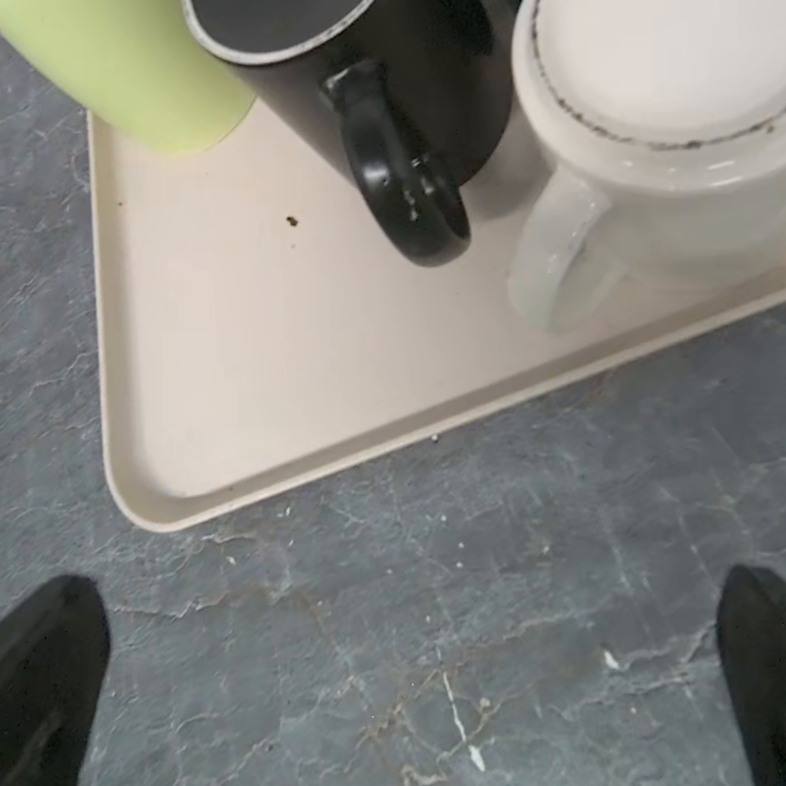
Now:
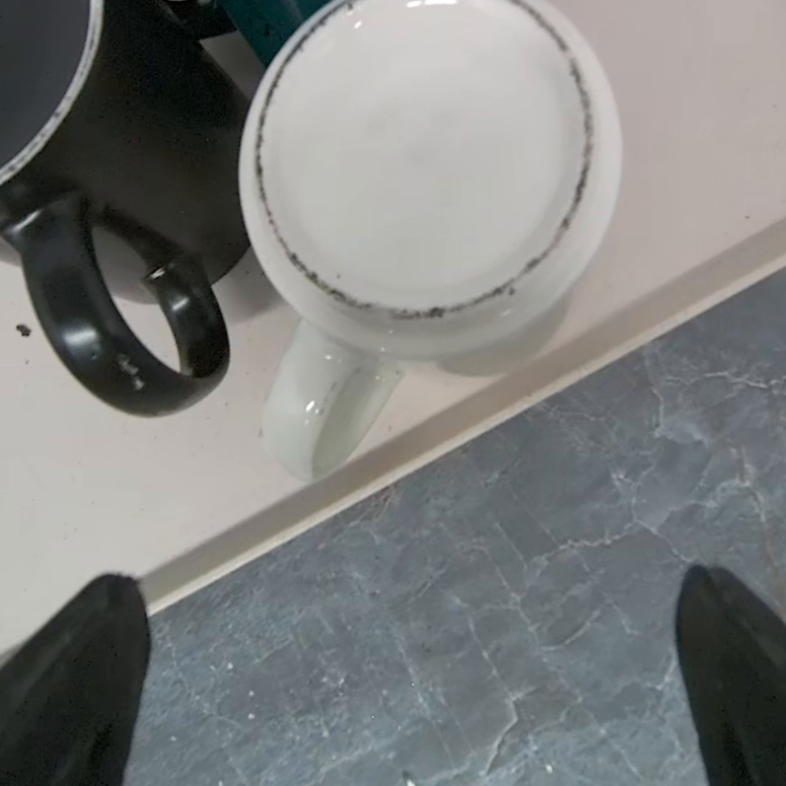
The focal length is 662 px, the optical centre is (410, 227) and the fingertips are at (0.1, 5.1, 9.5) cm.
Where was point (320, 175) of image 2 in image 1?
[588, 35]
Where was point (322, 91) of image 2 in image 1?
out of view
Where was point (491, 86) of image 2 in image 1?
out of view
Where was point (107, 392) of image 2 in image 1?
[391, 220]
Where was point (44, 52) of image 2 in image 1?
out of view
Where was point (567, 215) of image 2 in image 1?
out of view
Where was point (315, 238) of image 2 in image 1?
[582, 83]
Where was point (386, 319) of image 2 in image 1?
[644, 151]
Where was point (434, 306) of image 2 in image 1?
[692, 139]
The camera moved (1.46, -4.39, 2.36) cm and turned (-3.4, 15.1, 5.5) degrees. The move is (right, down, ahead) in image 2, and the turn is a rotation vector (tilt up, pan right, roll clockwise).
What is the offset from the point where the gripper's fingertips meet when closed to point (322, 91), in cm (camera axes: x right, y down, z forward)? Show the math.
In image 1: out of view, so can't triangulate
Depth ≈ 14.1 cm
Right of the camera ≈ -1.9 cm
Down from the camera ≈ -2.7 cm
From the fingertips = (right, down, depth) − fingertips = (-1.9, -2.7, 14.1) − (0.1, 5.1, 9.5) = (-2.0, -7.8, 4.6) cm
Is that point where the fingertips would close? no
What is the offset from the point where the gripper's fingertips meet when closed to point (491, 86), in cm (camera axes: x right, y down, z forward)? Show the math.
In image 1: out of view, so can't triangulate
Depth ≈ 13.6 cm
Right of the camera ≈ 1.7 cm
Down from the camera ≈ -2.7 cm
From the fingertips = (right, down, depth) − fingertips = (1.7, -2.7, 13.6) − (0.1, 5.1, 9.5) = (1.6, -7.8, 4.1) cm
Is that point where the fingertips would close? no
